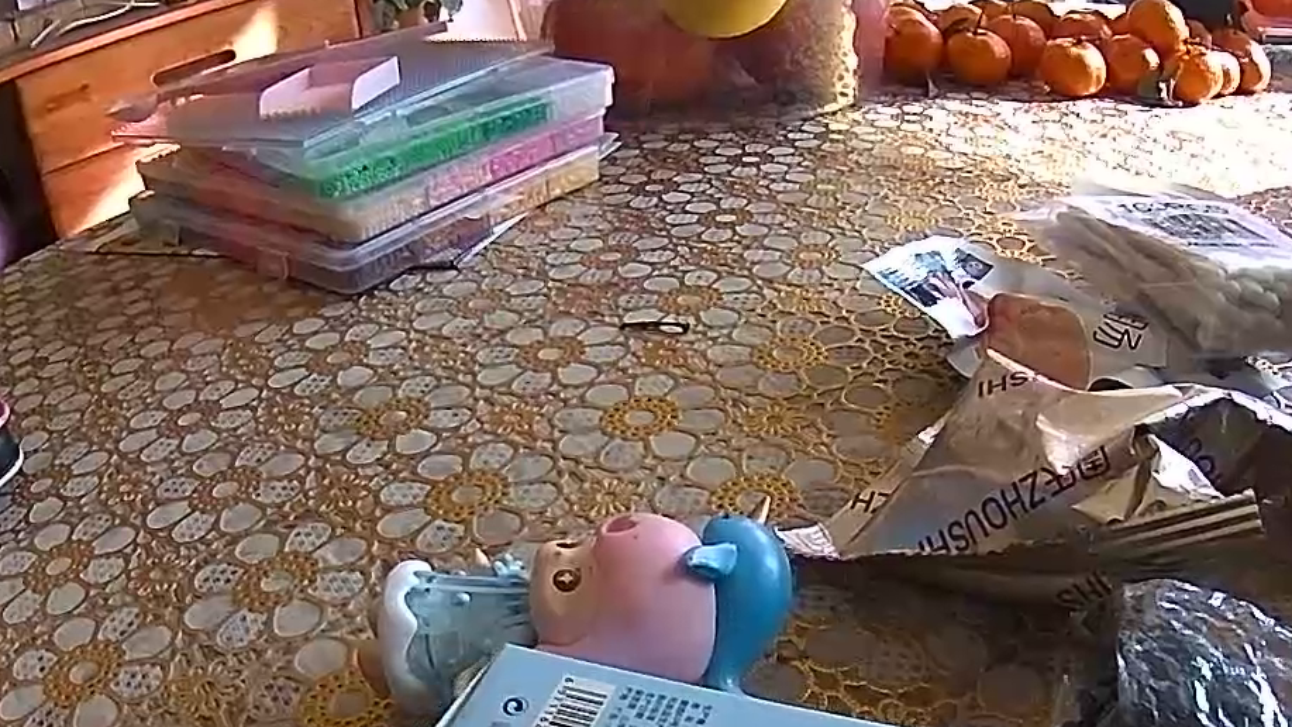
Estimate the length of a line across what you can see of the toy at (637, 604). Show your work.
True size ~ 7.0 cm
Opposite edges: (376, 623), (791, 594)
Size in the image = sqrt((791 - 376)**2 + (623 - 594)**2) = 416 px
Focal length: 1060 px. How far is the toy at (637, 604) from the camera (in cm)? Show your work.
Depth = focal length * true size / size in the image = 1060 * 7.0 / 416 = 17.8 cm
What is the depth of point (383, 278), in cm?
33.8
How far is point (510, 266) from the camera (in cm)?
34.3
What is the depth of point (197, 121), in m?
0.36
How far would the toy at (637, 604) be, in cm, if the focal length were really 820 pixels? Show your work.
Depth = focal length * true size / size in the image = 820 * 7.0 / 416 = 13.8 cm
